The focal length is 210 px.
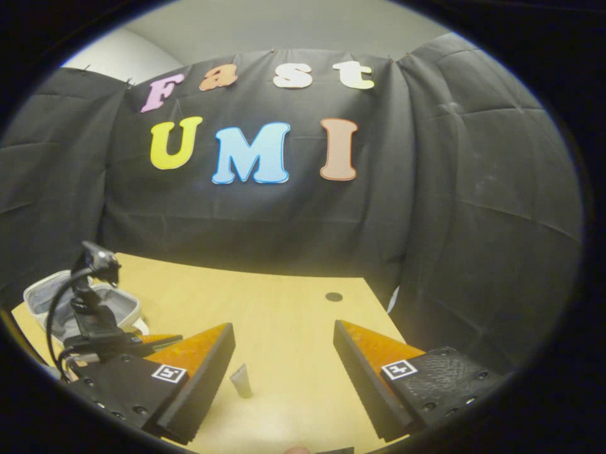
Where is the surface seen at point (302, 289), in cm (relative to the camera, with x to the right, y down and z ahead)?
(0.2, 22.6, 62.2)

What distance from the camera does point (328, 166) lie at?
0.780 m

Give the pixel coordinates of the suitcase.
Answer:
(63,307)

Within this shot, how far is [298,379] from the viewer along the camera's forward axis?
273 millimetres

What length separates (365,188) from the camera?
79.3 centimetres

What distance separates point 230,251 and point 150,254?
500 mm

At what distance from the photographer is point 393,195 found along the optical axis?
0.769 metres

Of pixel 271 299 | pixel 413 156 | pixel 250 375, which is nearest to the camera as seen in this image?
pixel 250 375

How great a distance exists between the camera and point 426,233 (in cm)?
68.0

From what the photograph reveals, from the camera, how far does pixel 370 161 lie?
776mm

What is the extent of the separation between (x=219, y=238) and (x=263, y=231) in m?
0.209

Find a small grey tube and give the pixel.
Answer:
[241, 379]

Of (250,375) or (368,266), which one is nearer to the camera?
(250,375)

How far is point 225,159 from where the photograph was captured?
790mm

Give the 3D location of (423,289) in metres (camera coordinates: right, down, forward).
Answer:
(0.475, 0.266, 0.651)

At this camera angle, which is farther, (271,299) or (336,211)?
(336,211)

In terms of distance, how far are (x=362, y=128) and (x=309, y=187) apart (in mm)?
386

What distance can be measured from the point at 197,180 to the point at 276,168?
0.369 m

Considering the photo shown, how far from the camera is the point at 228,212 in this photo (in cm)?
82.0
